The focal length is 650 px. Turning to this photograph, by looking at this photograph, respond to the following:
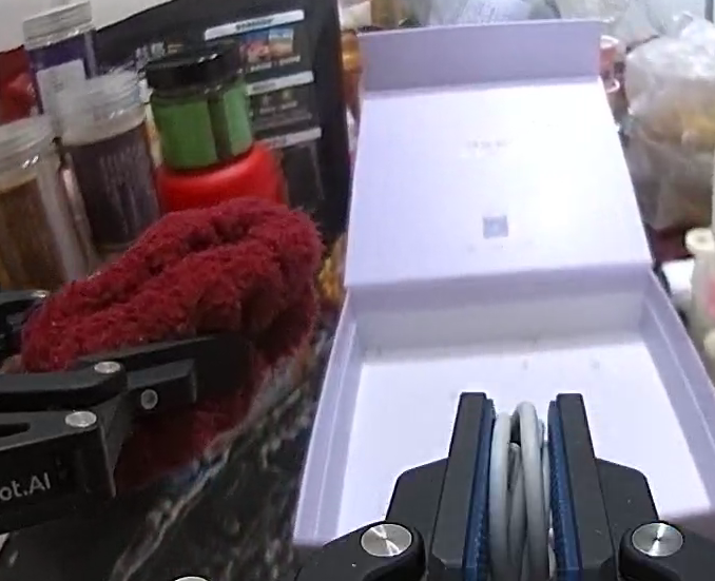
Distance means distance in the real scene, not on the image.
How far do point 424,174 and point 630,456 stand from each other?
271 millimetres

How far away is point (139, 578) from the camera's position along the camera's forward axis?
34.5 centimetres

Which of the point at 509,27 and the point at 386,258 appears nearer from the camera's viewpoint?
the point at 386,258

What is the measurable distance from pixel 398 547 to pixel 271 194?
413 millimetres

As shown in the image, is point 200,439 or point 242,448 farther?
point 242,448

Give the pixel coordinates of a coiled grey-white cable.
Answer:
(524, 523)

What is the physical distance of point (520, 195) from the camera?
0.48m

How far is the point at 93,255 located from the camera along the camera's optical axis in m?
0.41

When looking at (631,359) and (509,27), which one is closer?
(631,359)

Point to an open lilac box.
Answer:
(538,353)

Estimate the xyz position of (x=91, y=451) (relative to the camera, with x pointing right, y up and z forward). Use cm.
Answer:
(-5.5, -3.2, 12.1)

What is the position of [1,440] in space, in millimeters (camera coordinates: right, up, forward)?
(-71, -29, 112)

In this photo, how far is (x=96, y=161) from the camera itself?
380mm

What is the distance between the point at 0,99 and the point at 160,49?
0.491 feet

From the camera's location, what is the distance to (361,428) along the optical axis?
1.387 feet

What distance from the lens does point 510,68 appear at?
0.55 meters

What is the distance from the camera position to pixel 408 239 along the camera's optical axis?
1.575 ft

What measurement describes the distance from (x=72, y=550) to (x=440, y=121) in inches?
17.37

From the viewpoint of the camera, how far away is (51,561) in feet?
1.18
